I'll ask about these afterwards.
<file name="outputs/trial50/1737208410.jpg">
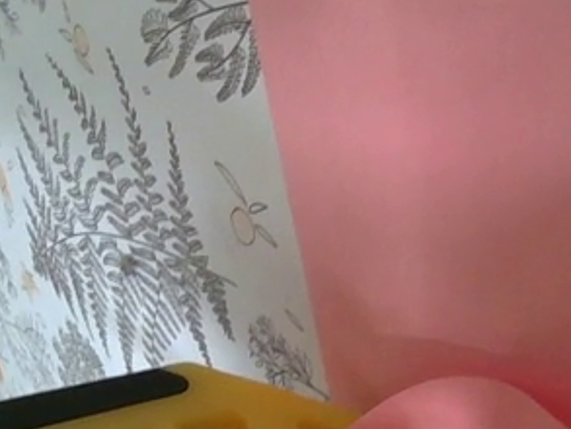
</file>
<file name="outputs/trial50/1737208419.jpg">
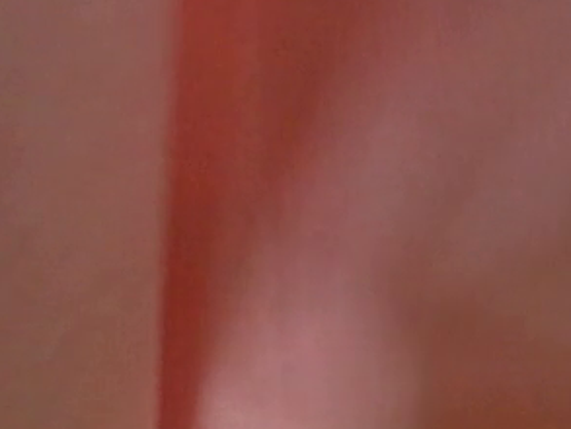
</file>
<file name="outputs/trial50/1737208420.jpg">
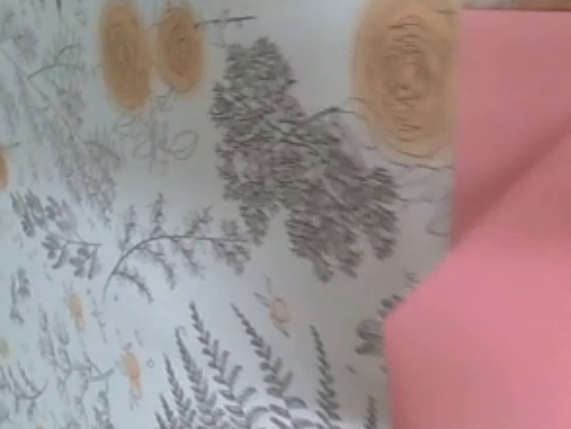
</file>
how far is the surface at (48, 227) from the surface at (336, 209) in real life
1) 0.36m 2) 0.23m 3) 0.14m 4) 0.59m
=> 2) 0.23m
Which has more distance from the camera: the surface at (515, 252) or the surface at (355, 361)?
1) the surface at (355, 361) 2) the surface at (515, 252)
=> 1) the surface at (355, 361)
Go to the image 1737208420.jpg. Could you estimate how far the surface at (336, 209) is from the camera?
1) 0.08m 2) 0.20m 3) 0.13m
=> 2) 0.20m
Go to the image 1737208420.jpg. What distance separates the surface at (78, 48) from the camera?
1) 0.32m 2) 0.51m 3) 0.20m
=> 1) 0.32m
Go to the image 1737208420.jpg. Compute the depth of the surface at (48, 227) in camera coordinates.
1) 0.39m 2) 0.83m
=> 1) 0.39m
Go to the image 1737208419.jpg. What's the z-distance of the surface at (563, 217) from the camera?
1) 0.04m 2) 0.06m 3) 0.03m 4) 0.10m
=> 2) 0.06m
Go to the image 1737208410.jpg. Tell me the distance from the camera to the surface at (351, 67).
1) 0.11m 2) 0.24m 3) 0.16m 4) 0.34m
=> 1) 0.11m
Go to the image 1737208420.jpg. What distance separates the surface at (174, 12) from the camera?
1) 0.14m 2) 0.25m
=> 2) 0.25m
